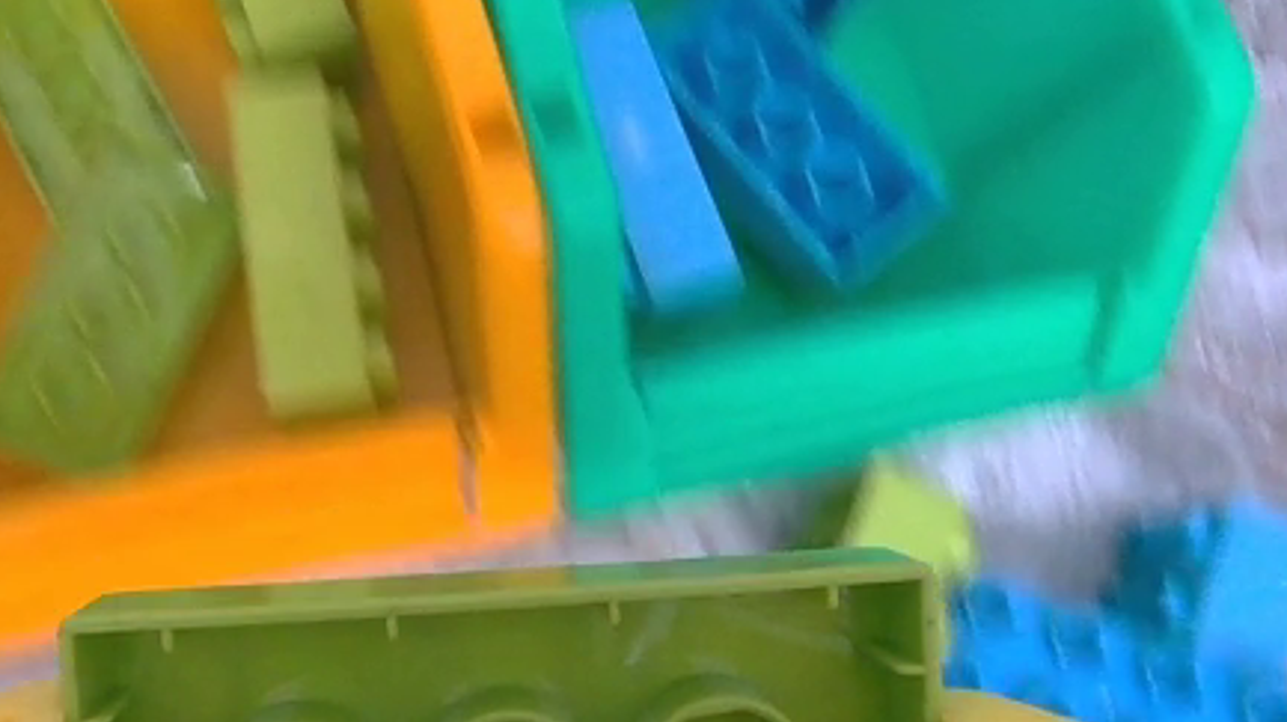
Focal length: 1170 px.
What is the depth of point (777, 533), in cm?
24.3
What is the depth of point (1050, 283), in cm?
21.6
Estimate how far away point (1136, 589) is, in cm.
23.0
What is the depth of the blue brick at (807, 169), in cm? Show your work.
True size ≈ 6.7 cm
Edge pixels: (669, 21), (890, 258)
Apparent size = √((890 - 669)² + (258 - 21)²) = 324 px
Distance from the camera = focal length × true size / apparent size = 1170 × 6.7 / 324 = 24.2 cm
